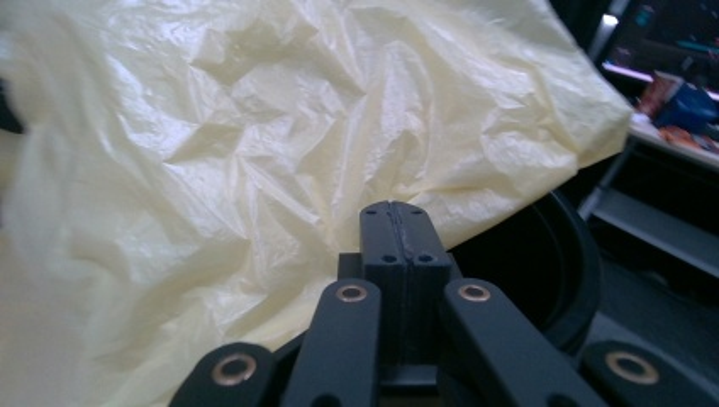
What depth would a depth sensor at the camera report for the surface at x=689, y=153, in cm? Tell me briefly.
Maybe 110.6 cm.
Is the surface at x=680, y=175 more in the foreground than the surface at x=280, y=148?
no
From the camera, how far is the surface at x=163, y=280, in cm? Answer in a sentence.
The camera is 14.2 cm from the surface at x=163, y=280.
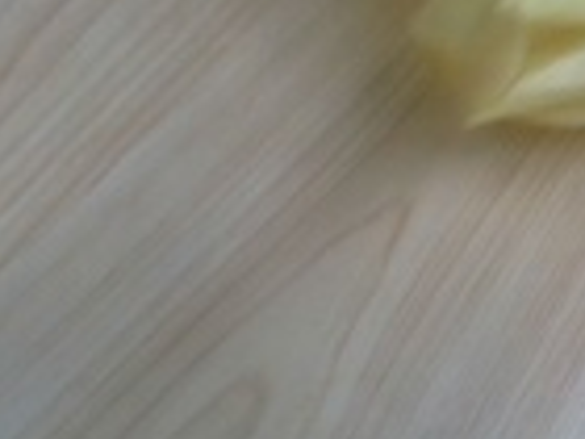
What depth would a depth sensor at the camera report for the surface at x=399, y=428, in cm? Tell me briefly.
Maybe 15.8 cm.
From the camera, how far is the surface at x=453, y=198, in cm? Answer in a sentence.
The camera is 19.1 cm from the surface at x=453, y=198.
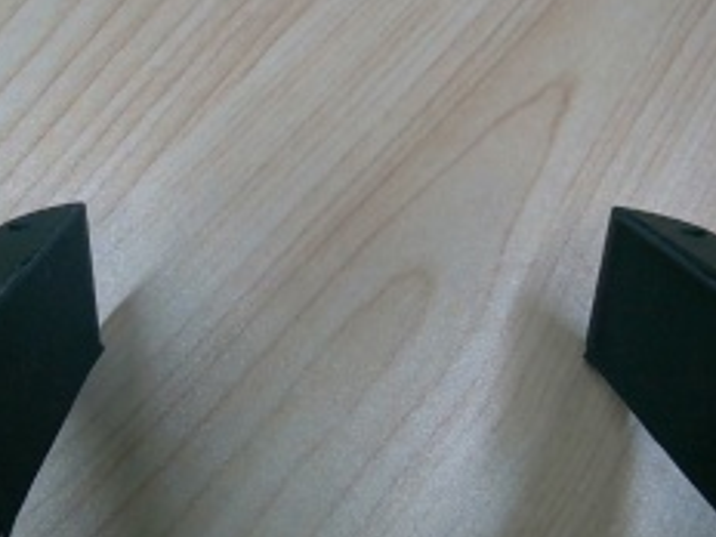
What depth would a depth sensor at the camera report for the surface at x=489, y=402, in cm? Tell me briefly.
Maybe 10.9 cm.
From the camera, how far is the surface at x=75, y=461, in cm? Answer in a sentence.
The camera is 9.8 cm from the surface at x=75, y=461.
